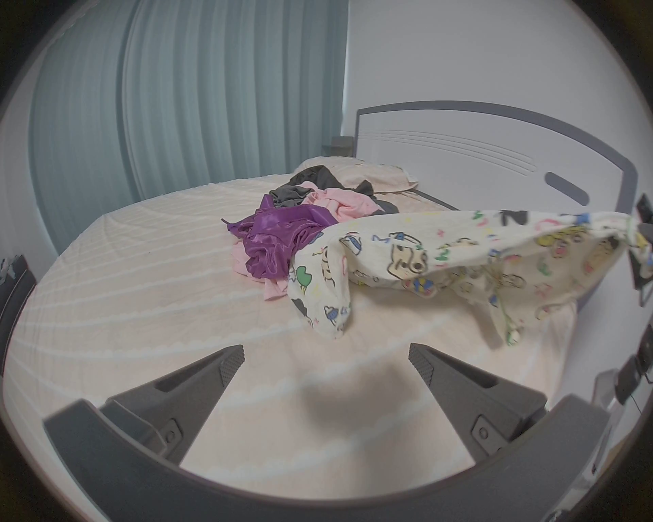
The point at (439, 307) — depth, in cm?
25.4 cm

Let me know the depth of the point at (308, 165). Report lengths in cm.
102.8 cm

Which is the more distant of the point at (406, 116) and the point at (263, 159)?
The point at (263, 159)

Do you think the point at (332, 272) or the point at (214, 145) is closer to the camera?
The point at (332, 272)

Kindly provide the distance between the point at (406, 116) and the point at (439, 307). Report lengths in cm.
93.5 cm

